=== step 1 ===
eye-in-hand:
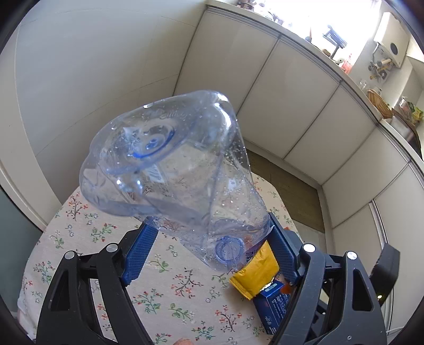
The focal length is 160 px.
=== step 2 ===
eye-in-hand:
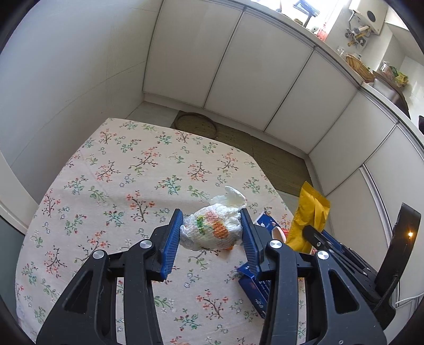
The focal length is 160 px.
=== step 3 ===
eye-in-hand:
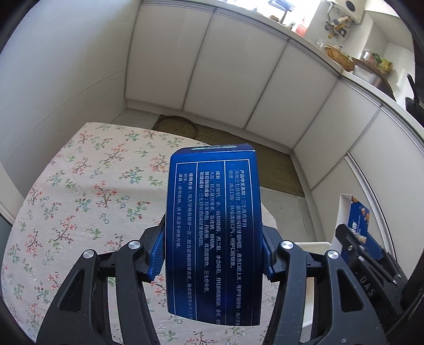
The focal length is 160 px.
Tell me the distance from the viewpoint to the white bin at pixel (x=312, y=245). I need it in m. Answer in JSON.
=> {"value_m": 0.354}
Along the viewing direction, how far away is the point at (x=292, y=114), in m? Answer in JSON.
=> {"value_m": 0.877}
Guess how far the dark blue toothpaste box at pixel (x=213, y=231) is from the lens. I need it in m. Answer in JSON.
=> {"value_m": 0.087}
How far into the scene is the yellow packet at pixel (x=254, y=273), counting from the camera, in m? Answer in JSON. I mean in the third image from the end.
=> {"value_m": 0.252}
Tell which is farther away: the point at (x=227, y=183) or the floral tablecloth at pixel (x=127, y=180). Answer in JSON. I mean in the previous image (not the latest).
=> {"value": "point at (x=227, y=183)"}
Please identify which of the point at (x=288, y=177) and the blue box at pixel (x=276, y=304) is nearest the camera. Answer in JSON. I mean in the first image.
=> {"value": "blue box at pixel (x=276, y=304)"}
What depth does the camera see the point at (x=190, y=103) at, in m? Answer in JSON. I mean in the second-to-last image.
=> {"value_m": 0.888}
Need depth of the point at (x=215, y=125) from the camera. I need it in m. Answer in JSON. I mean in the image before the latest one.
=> {"value_m": 0.965}
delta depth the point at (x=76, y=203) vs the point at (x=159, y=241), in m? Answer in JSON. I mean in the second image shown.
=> {"value_m": 0.144}
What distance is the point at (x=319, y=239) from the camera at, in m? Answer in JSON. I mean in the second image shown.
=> {"value_m": 0.150}
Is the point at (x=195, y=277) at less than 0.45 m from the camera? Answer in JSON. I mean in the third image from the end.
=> {"value": true}
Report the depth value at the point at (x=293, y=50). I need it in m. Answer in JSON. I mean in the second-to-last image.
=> {"value_m": 0.563}
